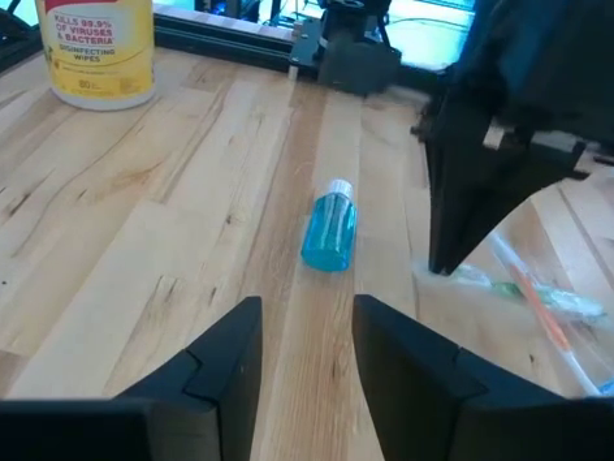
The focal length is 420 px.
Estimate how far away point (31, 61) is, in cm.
48.4
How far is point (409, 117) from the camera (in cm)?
52.1
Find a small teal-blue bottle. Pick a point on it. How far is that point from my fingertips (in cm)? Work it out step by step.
Where the fingertips would meet: at (312, 311), depth ~ 11.0 cm
Small teal-blue bottle: at (332, 225), depth ~ 31.7 cm
Forward = object depth - fingertip depth = 31.7 - 11.0 = 20.7 cm
Right of the fingertips ~ 3.4 cm
Down from the fingertips ~ -2.8 cm
Straight-line distance = sqrt(forward**2 + right**2 + down**2) = sqrt(20.7**2 + 3.4**2 + (-2.8)**2) = 21.2 cm
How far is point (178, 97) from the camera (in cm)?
47.4
